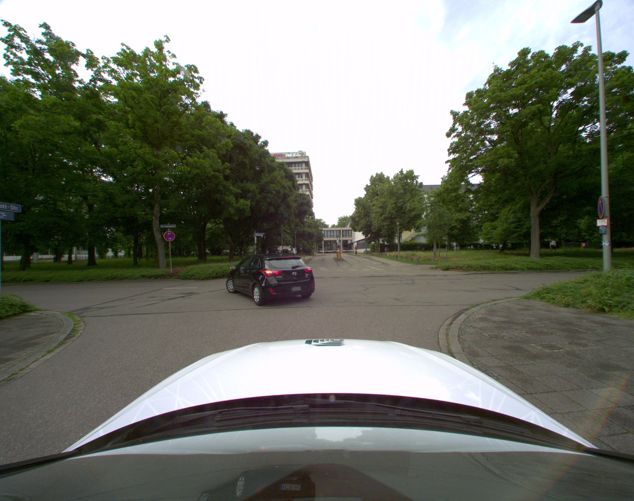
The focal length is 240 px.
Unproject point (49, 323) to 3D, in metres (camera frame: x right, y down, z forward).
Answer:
(-6.34, 1.71, 5.54)

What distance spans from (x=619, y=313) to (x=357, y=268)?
13.2 metres

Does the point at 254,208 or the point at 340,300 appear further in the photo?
the point at 254,208

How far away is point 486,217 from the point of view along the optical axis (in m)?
31.1

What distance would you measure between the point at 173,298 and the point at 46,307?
140 inches

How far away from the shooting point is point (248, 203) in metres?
17.9

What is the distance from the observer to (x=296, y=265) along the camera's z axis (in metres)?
7.02

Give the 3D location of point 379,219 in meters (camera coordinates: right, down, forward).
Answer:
(8.31, -4.20, 33.90)

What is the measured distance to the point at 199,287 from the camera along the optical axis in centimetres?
1088

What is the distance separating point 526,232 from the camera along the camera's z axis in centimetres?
2134

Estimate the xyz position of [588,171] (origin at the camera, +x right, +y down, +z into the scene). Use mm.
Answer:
(19317, -5526, 17177)

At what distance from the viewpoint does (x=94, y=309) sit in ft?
23.2

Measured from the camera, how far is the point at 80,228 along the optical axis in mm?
22072

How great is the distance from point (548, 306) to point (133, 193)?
20.2m

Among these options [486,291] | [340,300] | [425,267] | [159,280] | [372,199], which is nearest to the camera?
[340,300]

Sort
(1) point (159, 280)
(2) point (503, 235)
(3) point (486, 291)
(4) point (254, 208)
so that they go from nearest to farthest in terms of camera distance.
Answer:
(3) point (486, 291), (1) point (159, 280), (4) point (254, 208), (2) point (503, 235)

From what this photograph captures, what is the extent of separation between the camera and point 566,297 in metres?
5.91

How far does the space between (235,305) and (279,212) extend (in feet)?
47.1

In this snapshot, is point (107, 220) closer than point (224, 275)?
No

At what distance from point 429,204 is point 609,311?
20.4 meters

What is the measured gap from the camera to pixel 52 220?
15.9 m

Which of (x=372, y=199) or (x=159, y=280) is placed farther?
(x=372, y=199)

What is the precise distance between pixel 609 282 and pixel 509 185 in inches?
532
